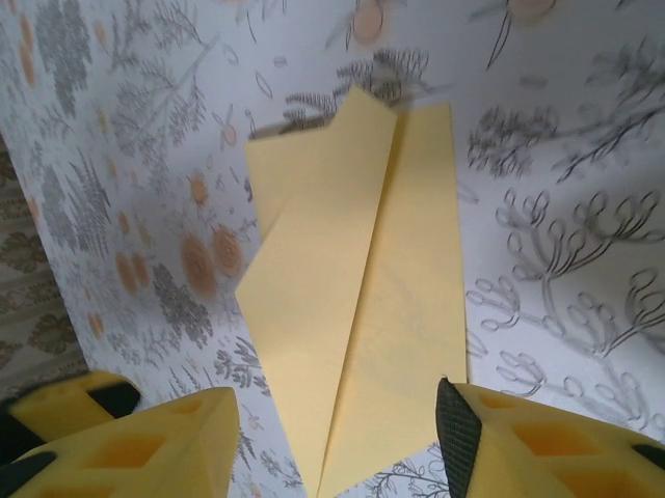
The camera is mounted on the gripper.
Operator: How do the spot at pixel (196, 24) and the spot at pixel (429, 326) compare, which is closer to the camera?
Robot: spot at pixel (429, 326)
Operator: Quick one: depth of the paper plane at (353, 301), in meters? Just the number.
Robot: 0.158
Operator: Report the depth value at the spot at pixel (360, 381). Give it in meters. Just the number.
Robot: 0.171
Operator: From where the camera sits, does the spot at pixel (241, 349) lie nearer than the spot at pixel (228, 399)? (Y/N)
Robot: N
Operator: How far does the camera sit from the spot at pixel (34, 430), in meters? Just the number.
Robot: 0.208
